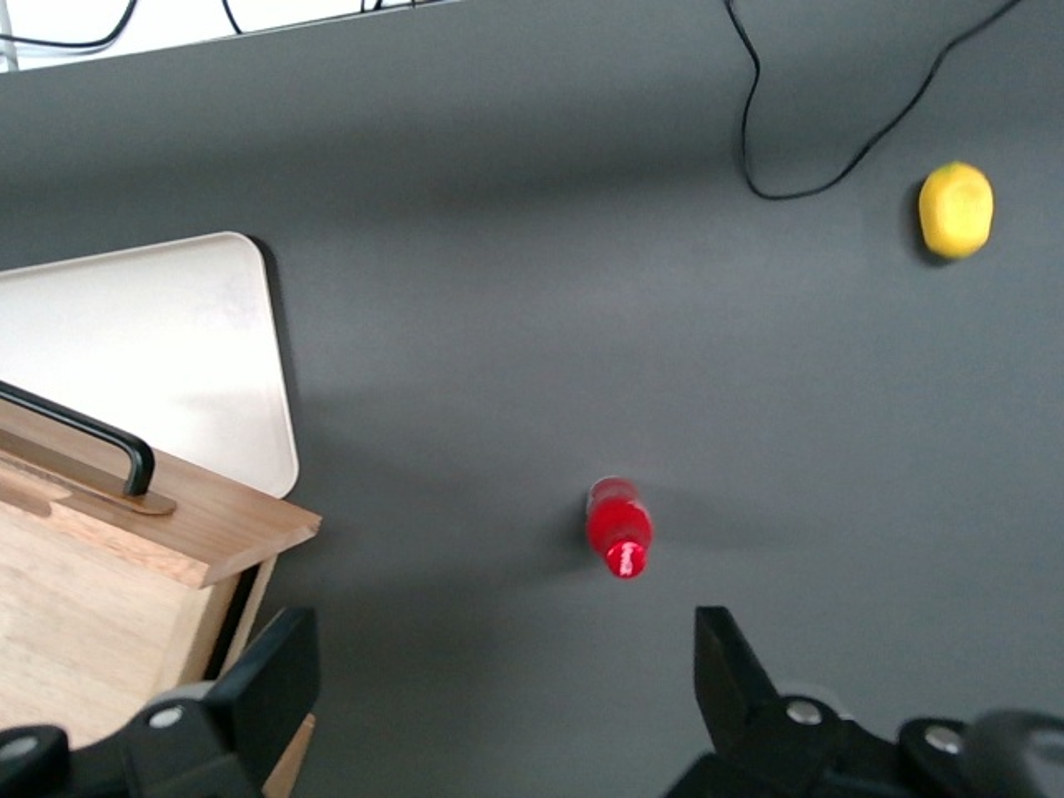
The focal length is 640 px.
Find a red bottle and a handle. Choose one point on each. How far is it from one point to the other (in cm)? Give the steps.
Red bottle: pixel (619, 519), depth: about 48.4 cm
Handle: pixel (142, 458), depth: about 37.3 cm
Offset in the image plane: about 29.9 cm
Depth offset = 48.4 - 37.3 = 11.1 cm
Straight-line distance = sqrt(offset in the image plane^2 + depth offset^2) = sqrt(29.9^2 + 11.1^2) = 31.9 cm
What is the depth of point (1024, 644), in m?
0.610
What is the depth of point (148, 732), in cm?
9.5
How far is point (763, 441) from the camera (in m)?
0.613
